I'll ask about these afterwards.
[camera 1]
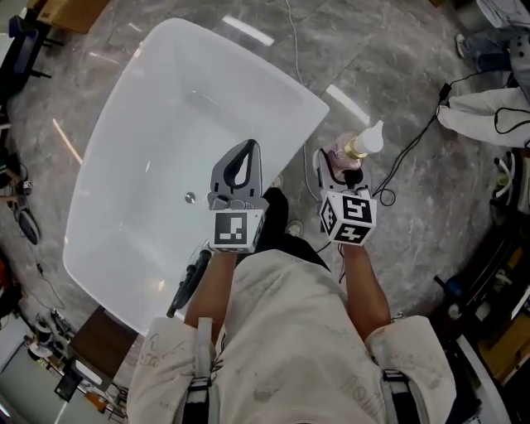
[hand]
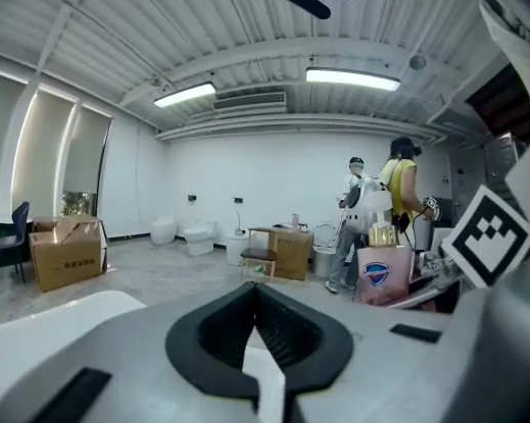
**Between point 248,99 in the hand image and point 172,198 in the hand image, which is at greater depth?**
point 172,198 in the hand image

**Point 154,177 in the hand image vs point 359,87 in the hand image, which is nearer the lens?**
point 359,87 in the hand image

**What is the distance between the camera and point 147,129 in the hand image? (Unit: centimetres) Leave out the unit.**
286

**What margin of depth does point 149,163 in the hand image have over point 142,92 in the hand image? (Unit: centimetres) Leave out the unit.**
136

